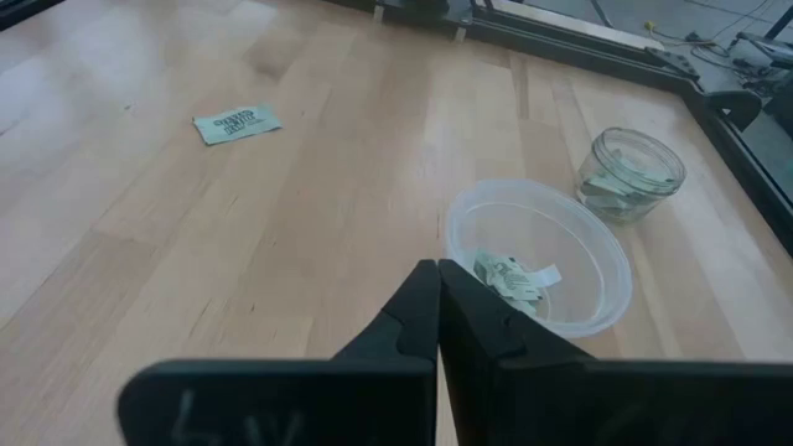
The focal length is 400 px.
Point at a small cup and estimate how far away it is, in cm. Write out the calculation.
Location: (632, 172)
Edges: (588, 157), (664, 197)
Apparent span = √((664 - 588)² + (197 - 157)²) = 86 px
Physical span ≈ 6.5 cm
Depth = focal length · physical span / apparent span = 400 · 6.5 / 86 = 30.2 cm
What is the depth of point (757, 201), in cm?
38.9
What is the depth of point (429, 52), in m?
0.476
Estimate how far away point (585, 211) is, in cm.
25.3
